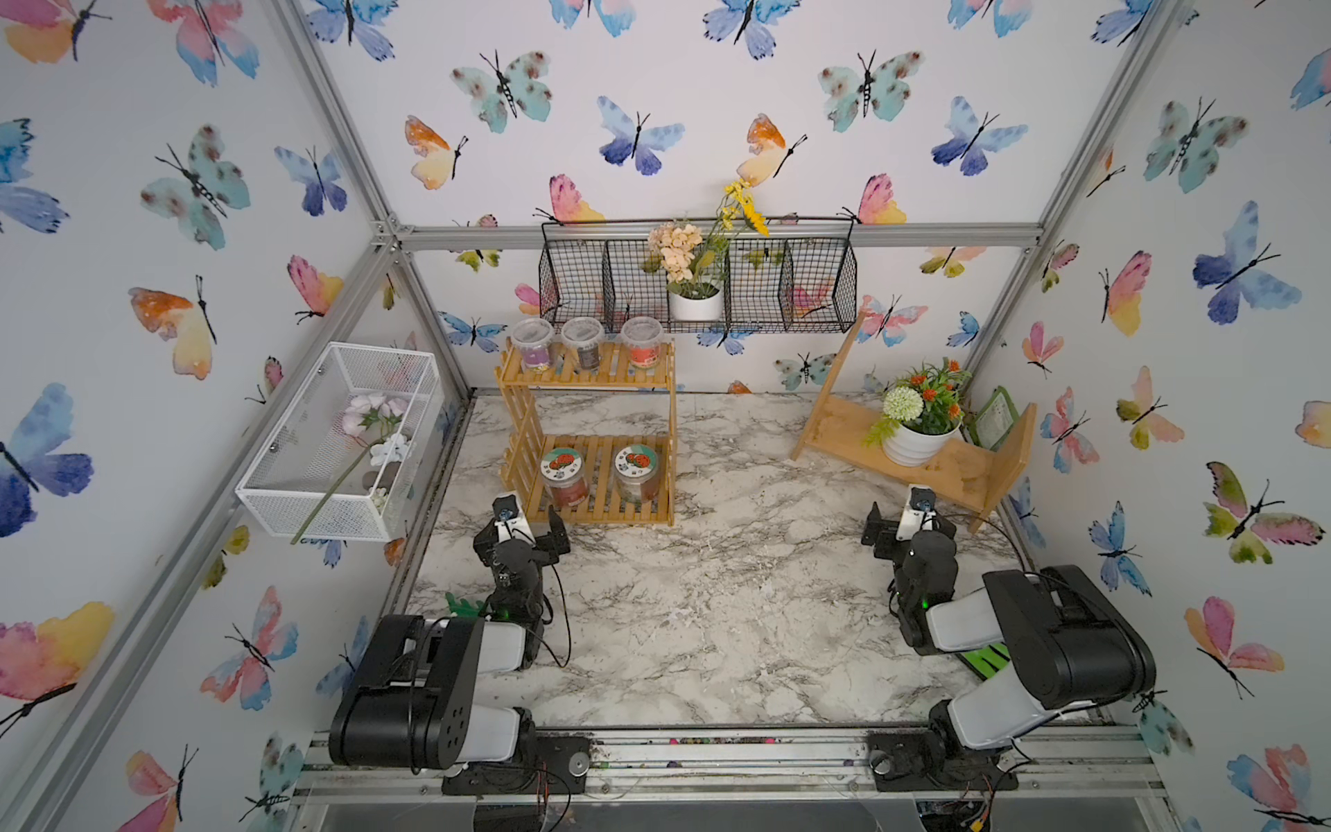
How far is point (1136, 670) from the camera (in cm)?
45.6
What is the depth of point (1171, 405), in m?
0.727
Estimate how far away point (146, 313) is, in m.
0.565
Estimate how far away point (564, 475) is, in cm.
95.5
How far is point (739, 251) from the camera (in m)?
0.958
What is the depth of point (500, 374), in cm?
87.2
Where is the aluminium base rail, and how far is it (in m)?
(1108, 775), 0.747 m
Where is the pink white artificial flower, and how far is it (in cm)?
(368, 417), 75.5 cm
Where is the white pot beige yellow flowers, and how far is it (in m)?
(691, 255), 0.837 m
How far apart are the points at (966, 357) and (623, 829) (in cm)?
112.7
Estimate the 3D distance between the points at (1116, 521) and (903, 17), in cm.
81.5
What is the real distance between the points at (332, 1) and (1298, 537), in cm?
135.8
